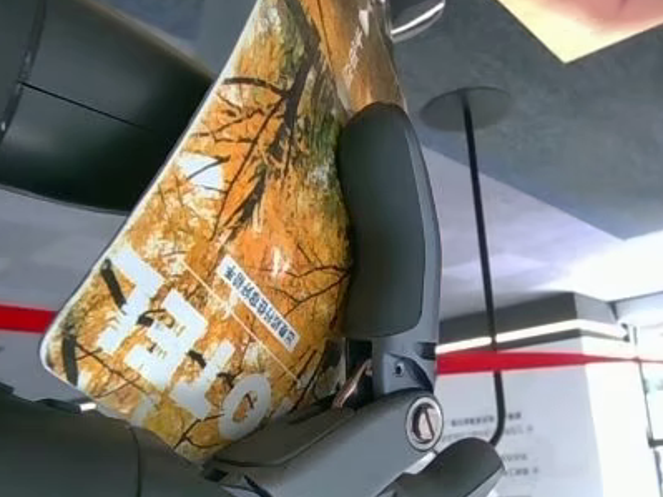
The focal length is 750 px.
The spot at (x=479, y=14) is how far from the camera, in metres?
1.81
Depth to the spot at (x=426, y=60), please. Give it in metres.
2.00
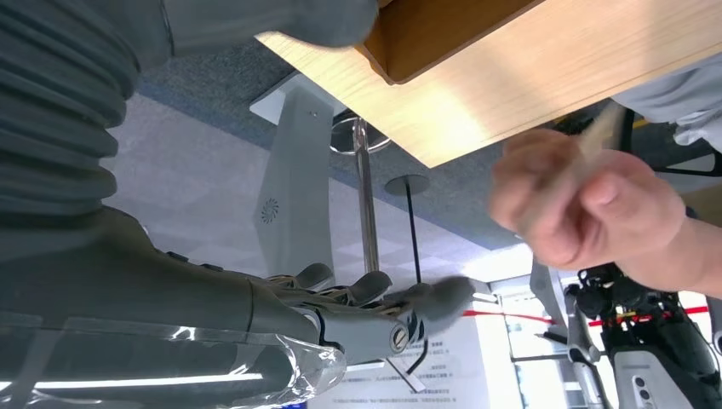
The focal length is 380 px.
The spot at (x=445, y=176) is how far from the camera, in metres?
2.29
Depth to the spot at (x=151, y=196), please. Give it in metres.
2.24
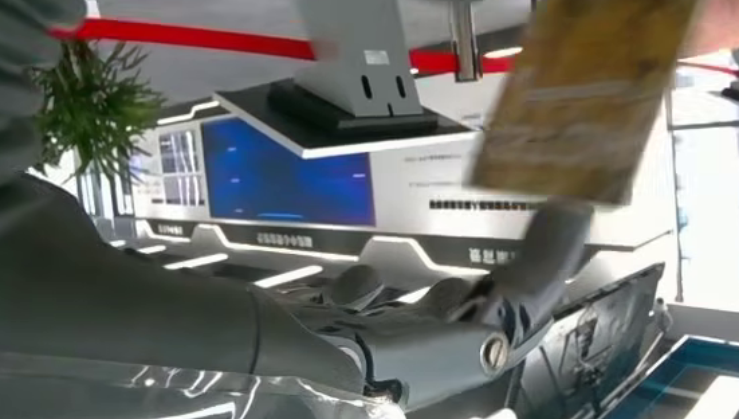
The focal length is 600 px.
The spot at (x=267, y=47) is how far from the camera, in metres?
1.15
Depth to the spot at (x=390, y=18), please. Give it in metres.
1.26
